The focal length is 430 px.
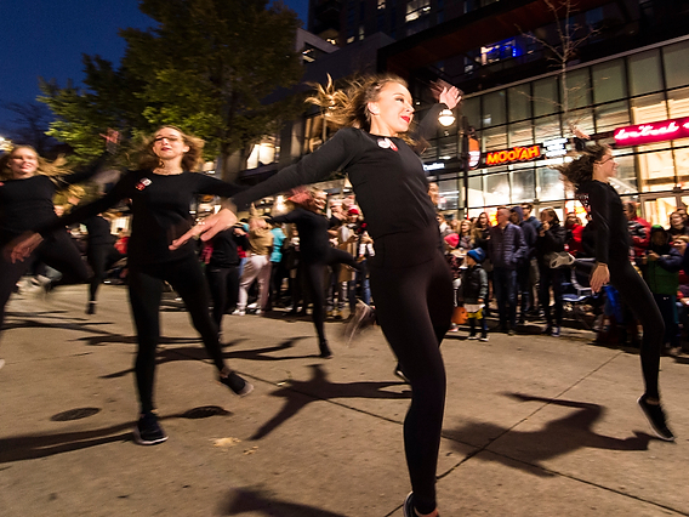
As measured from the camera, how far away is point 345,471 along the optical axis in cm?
215

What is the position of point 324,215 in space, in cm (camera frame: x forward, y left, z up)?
(514, 24, 52)

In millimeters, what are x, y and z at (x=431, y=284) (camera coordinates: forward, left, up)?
(1878, -376, -113)

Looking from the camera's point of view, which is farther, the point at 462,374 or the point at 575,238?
the point at 575,238

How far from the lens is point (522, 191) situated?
18.4 meters

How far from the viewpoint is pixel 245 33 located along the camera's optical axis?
46.6 ft

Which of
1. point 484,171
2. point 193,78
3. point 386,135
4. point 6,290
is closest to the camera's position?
point 386,135

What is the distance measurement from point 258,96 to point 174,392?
13960 millimetres

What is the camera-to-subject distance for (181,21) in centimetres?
1350

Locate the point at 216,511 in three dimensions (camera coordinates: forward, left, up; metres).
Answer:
(1.79, 0.54, -1.07)

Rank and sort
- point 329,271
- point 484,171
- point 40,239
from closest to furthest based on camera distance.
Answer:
point 40,239 < point 329,271 < point 484,171

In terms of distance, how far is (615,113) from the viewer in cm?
1695

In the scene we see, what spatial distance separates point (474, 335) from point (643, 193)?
44.8 ft

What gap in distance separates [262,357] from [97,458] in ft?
7.74

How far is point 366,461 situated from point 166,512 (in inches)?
38.9

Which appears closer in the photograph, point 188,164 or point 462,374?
point 188,164

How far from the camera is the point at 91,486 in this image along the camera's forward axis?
1.97 meters

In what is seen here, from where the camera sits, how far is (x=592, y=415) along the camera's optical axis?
9.88 feet

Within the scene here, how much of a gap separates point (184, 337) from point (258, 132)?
11389 mm

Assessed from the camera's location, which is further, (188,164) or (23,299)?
(23,299)

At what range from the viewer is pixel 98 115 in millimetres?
14778

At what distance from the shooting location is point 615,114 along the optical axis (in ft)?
55.7

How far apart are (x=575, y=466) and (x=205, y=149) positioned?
47.4 ft
